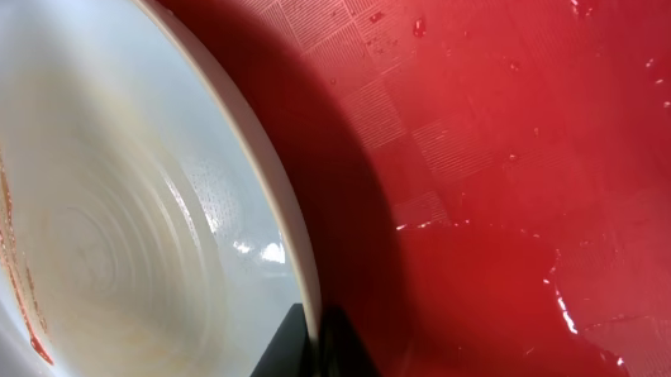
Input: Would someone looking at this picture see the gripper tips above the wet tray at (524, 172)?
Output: no
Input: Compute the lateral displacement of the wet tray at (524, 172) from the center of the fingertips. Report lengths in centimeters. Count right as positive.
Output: +3.8
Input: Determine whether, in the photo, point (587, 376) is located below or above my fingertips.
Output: below
